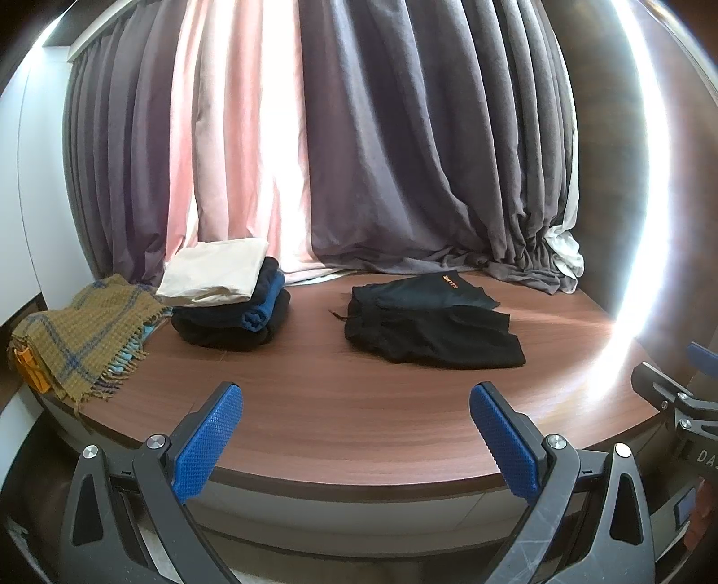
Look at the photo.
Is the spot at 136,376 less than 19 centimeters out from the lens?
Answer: no
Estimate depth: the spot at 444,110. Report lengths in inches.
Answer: about 21.3 inches
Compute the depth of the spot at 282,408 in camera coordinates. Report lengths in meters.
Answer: about 0.370 meters
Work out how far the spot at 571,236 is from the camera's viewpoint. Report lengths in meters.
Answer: about 0.605 meters
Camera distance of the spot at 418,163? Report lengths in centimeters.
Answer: about 61.8 centimeters
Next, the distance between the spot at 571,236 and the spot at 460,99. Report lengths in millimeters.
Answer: about 493 millimeters
